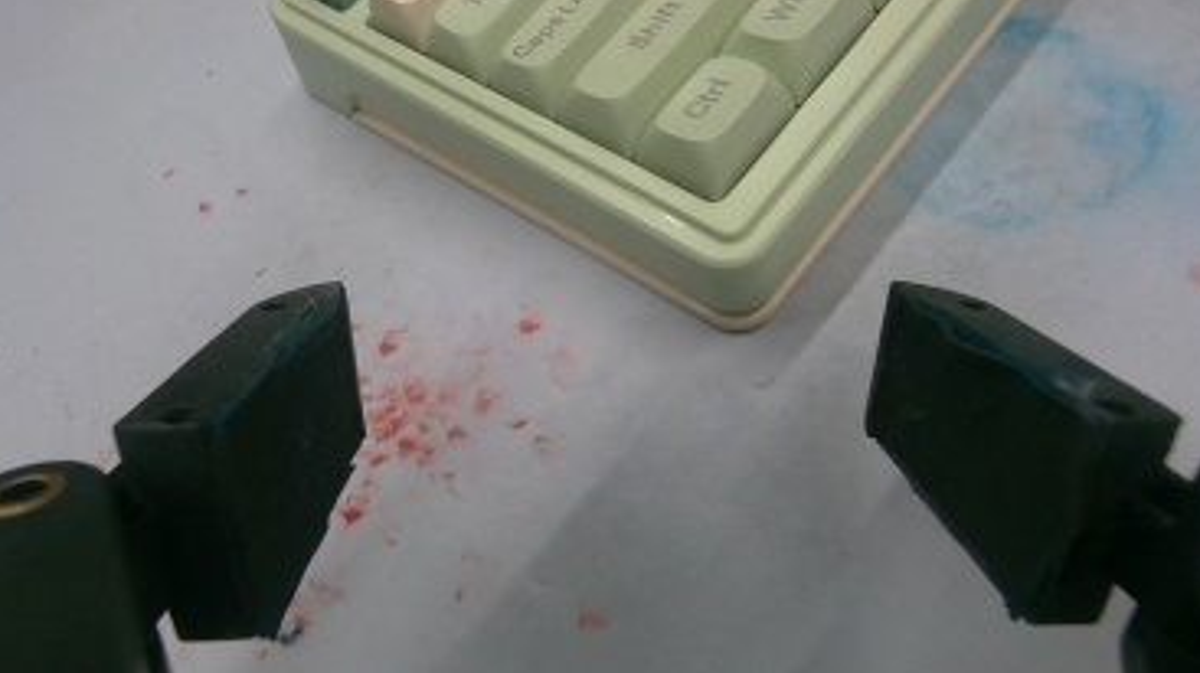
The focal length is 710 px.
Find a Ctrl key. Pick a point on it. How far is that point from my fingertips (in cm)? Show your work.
Where the fingertips would meet: at (611, 342), depth: about 10.8 cm
Ctrl key: at (711, 119), depth: about 11.4 cm
Ahead = object depth - fingertip depth = 11.4 - 10.8 = 0.6 cm
Right of the fingertips: about 1.6 cm
Down from the fingertips: about -3.6 cm
Total distance = sqrt(ahead^2 + right^2 + down^2) = sqrt(0.6^2 + 1.6^2 + (-3.6)^2) = 4.0 cm
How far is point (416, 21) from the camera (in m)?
0.145
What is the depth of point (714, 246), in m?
0.115
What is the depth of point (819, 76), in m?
0.120
